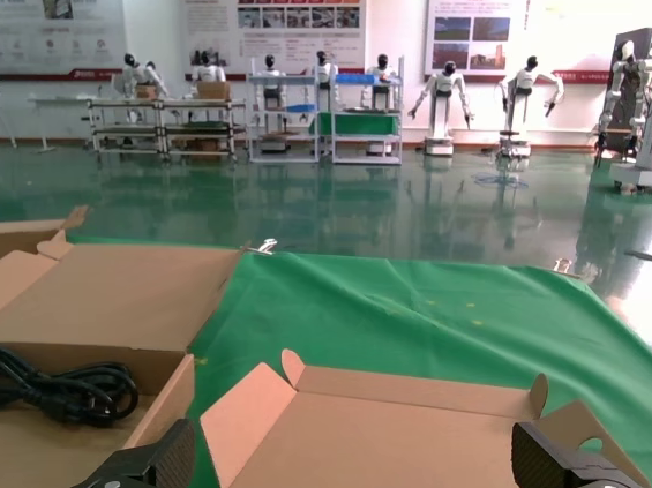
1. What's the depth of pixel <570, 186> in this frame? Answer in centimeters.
Estimated at 428.6 centimeters.
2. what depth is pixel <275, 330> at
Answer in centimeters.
58.3 centimeters, roughly.
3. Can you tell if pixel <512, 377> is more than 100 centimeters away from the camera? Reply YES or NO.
NO
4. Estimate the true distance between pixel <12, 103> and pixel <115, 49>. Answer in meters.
My estimate is 1.722 meters.
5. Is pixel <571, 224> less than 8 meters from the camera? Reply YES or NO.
YES
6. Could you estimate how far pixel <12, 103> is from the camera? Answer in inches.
Somewhere near 251.0 inches.
